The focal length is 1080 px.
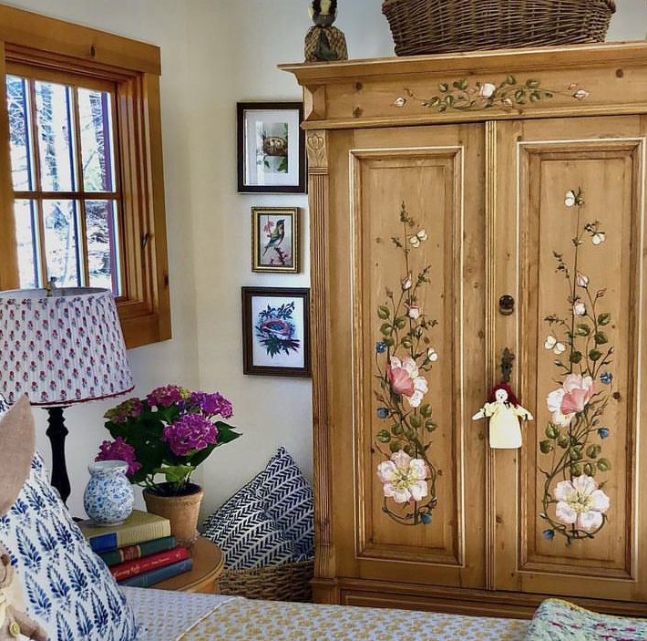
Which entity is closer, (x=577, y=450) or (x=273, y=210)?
(x=577, y=450)

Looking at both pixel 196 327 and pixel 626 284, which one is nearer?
pixel 626 284

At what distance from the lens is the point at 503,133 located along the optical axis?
306 centimetres

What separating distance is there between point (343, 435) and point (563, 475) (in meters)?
0.67

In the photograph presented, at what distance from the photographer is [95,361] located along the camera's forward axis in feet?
8.18

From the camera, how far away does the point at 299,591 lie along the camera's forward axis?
3620 mm

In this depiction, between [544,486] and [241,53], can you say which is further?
[241,53]

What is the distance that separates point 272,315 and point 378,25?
1.09 m

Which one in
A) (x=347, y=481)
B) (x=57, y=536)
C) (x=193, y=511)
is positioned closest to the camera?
(x=57, y=536)

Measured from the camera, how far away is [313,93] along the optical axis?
3.24m

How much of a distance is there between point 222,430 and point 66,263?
86 centimetres

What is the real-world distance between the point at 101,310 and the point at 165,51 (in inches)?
63.7

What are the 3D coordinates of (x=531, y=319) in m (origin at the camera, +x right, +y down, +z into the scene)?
(0.59, 0.00, 3.09)

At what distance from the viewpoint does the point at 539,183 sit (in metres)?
3.05

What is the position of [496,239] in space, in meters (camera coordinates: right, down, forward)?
(0.49, -0.23, 3.08)

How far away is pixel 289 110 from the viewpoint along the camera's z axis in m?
3.92

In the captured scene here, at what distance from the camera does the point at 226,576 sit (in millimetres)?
3560

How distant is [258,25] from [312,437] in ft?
4.89

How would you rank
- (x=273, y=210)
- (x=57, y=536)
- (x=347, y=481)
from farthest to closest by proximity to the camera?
(x=273, y=210) > (x=347, y=481) > (x=57, y=536)

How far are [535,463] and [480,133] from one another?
37.6 inches

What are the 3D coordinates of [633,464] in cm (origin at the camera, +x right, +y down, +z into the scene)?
(88, 41, 305)

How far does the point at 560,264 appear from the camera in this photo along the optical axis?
3054mm

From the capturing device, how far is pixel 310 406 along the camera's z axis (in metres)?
4.06
